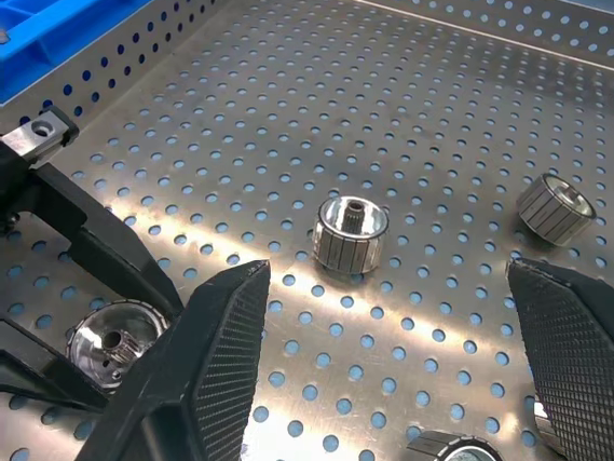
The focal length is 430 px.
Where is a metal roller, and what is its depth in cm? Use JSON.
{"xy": [555, 209], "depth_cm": 23.2}
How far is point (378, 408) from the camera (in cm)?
18.6
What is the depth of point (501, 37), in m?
0.392
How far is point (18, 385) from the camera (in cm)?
13.5
